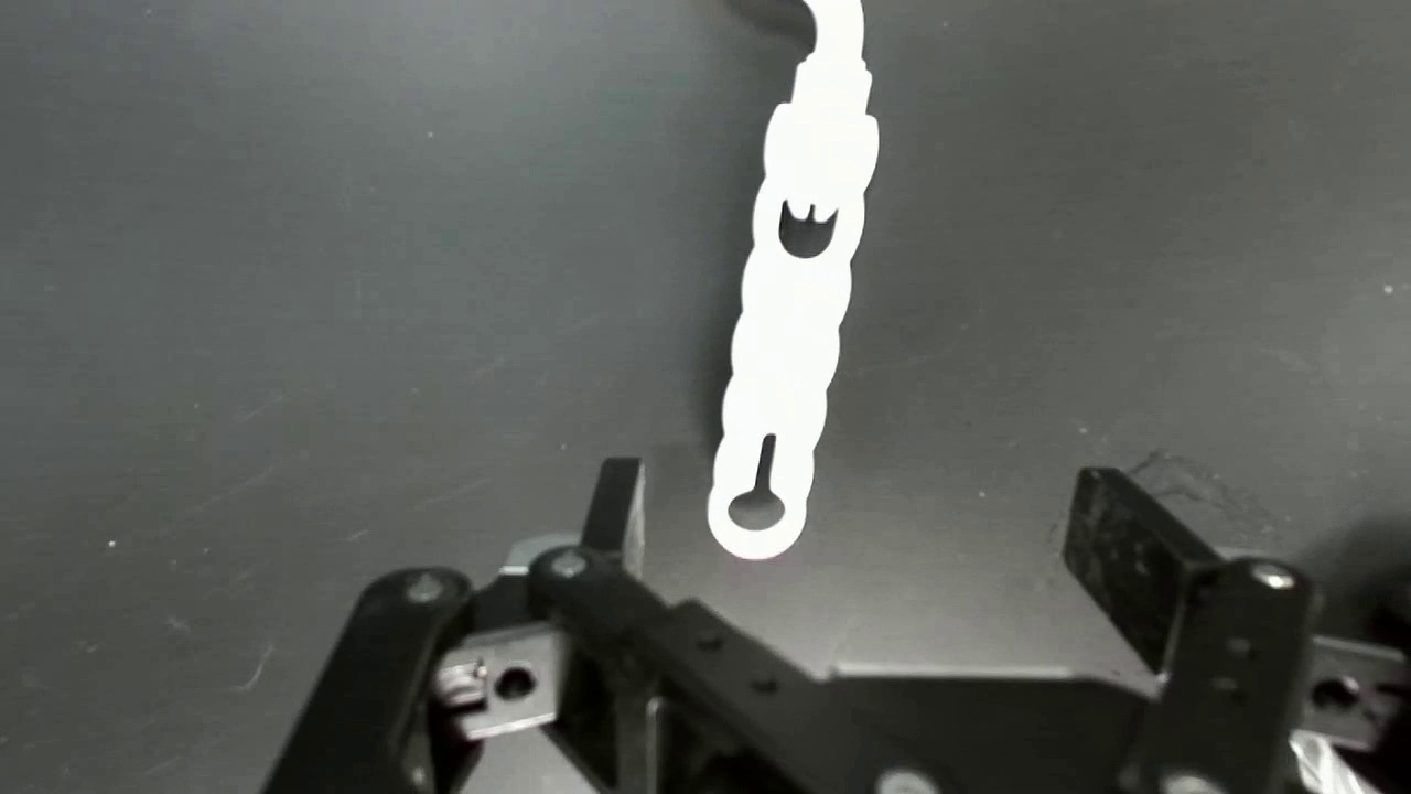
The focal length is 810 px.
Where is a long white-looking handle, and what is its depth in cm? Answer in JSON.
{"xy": [820, 139], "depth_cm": 16.0}
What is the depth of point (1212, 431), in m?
0.183
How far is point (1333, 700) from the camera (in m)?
0.114
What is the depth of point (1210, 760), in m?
0.073
